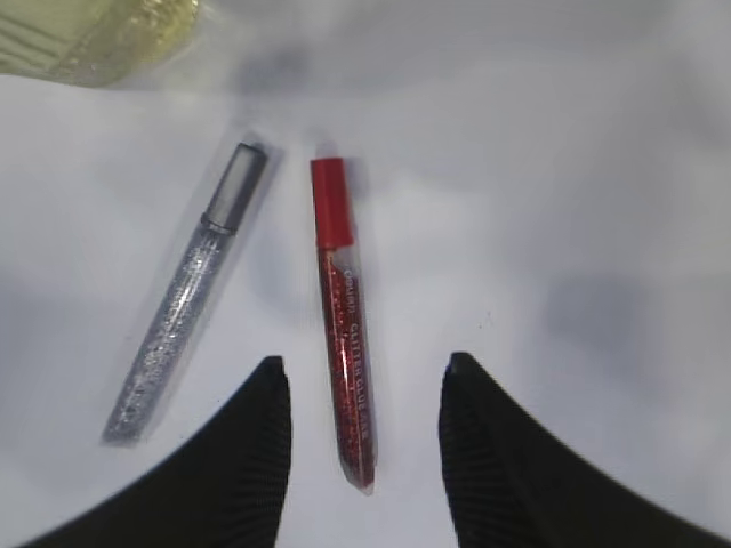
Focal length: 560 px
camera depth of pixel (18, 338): 23 cm
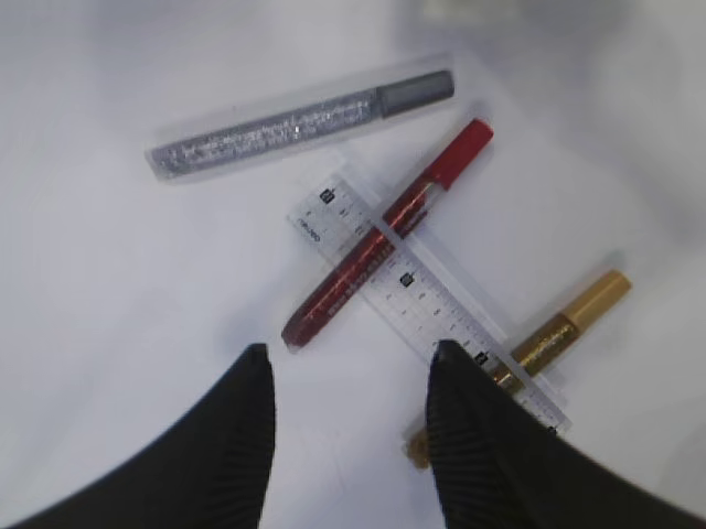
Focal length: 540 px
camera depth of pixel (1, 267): 23 cm
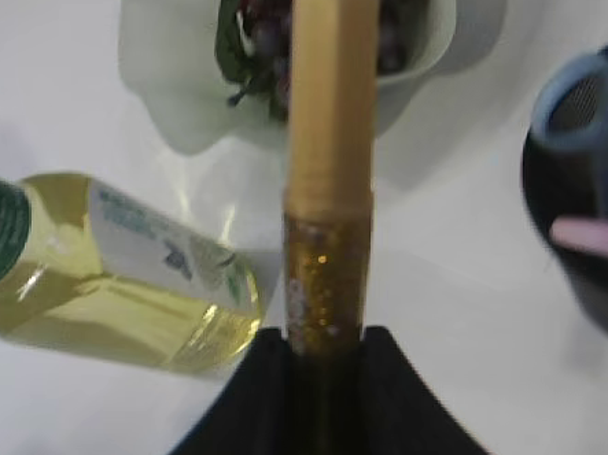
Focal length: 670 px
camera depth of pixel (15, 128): 52 cm
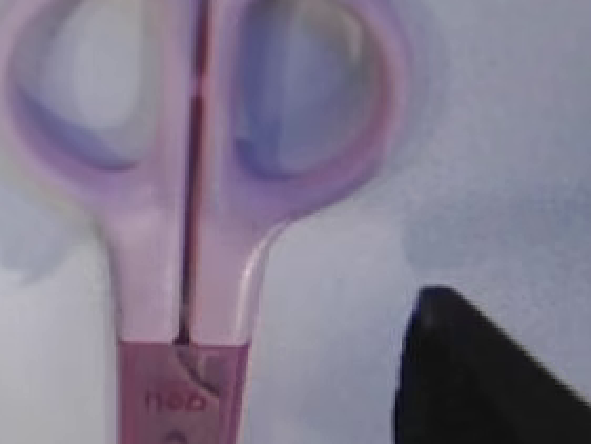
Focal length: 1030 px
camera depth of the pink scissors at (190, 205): 14 cm
